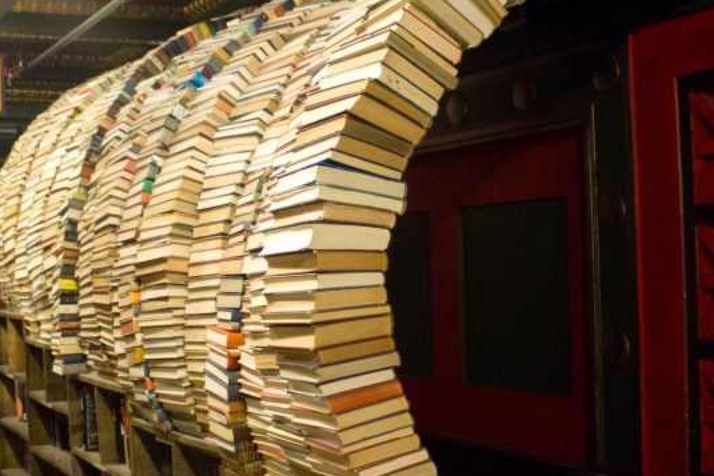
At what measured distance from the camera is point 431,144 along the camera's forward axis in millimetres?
5551

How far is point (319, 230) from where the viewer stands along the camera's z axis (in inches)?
110

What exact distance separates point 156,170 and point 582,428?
2083mm

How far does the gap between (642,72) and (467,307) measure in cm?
164

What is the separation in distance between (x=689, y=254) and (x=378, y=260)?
171cm

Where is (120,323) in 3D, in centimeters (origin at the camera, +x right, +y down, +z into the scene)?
(-93, 33, 437)

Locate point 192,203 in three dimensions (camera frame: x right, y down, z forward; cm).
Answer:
(-58, -12, 390)

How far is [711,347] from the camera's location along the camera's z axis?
160 inches

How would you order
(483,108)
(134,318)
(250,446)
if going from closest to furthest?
(250,446), (134,318), (483,108)

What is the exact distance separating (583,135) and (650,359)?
953 mm

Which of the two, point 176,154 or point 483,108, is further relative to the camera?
point 483,108

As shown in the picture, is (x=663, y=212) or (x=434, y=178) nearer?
(x=663, y=212)

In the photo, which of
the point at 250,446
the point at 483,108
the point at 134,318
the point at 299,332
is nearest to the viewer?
the point at 299,332

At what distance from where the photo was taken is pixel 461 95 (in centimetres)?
533

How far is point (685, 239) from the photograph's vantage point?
13.7 ft

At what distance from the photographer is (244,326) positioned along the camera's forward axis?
325cm

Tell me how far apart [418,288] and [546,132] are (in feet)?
4.57

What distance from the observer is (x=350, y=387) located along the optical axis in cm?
286

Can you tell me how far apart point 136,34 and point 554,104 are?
4308 mm

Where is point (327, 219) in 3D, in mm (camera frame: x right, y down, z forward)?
(-74, -47, 2815)

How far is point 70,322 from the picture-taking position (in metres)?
5.22

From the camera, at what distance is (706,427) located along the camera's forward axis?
4.09 metres
